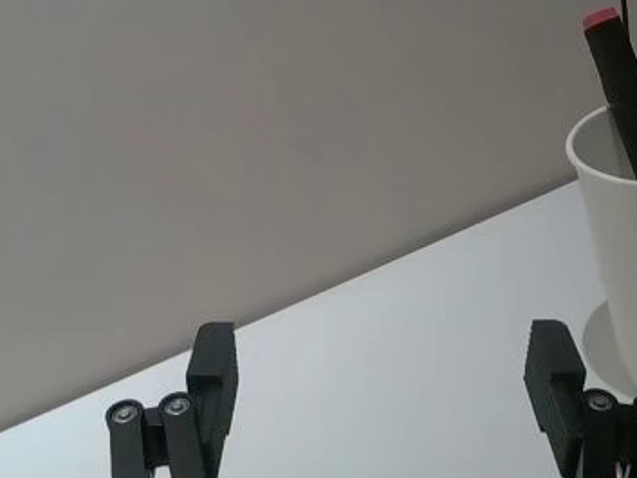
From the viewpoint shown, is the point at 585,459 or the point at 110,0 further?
the point at 110,0

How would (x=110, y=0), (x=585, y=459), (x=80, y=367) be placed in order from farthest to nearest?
(x=80, y=367) > (x=110, y=0) > (x=585, y=459)

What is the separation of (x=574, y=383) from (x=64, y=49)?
0.29 metres

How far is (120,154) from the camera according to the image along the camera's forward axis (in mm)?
373

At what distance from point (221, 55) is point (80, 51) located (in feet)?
0.23

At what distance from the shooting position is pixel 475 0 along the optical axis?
411mm

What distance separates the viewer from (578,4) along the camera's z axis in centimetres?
43.6

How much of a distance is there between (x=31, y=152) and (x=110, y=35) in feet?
0.23

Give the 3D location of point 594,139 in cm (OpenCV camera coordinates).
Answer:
(11.2, -4.0, 28.0)

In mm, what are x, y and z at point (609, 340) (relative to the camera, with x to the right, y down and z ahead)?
(138, 48, 332)

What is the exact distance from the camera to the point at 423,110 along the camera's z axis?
42.6 cm

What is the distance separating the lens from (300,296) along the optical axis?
0.45 meters

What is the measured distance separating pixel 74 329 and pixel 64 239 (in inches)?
2.12

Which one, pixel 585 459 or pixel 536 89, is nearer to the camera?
pixel 585 459

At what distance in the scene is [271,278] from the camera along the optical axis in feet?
1.42

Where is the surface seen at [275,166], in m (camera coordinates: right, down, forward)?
(-0.024, -0.042, 0.406)

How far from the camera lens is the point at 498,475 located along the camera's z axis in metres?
0.28

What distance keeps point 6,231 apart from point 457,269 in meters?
0.25

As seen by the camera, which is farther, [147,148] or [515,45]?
[515,45]

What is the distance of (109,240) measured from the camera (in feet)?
1.28

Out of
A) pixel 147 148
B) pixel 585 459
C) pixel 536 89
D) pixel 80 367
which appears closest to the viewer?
pixel 585 459

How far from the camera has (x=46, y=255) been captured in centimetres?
38.0

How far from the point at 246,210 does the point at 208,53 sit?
0.09m
